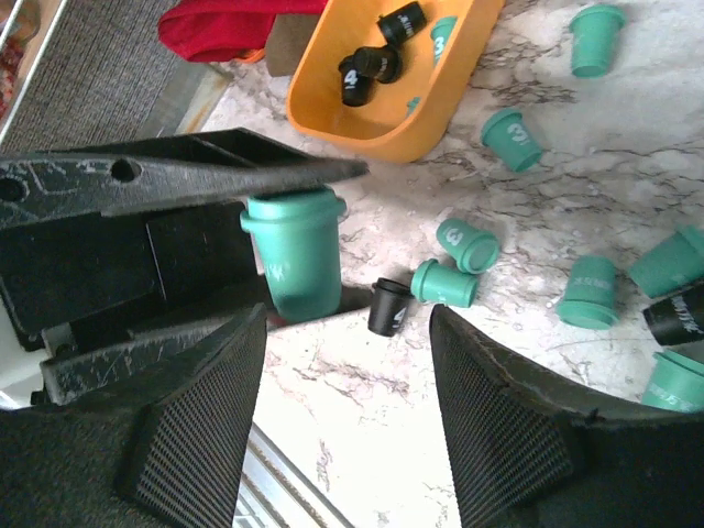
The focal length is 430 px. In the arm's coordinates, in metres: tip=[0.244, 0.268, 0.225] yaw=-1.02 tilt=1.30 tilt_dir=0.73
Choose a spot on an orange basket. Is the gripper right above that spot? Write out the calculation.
Orange basket: pixel (353, 26)
Where the gripper would land: (511, 377)
Offset right in the picture ≈ -0.096 m
Offset up in the picture ≈ 0.356 m
Picture right, in the arm's axes = (cos(yaw), sin(yaw)) = (cos(-1.02), sin(-1.02)) = (0.523, -0.852)
Picture up, in the arm's axes = (-sin(yaw), cos(yaw)) = (0.852, 0.523)
Move = offset right × picture right + offset up × picture up = -0.096 × (0.523, -0.852) + 0.356 × (0.852, 0.523) = (0.253, 0.268) m
New position = tip + move = (0.244, 0.268) + (0.253, 0.268) = (0.497, 0.536) m
Length of the move = √(0.253² + 0.268²) = 0.369 m
Lined up (within 0.02 m)? 0.369 ≥ 0.02, so no
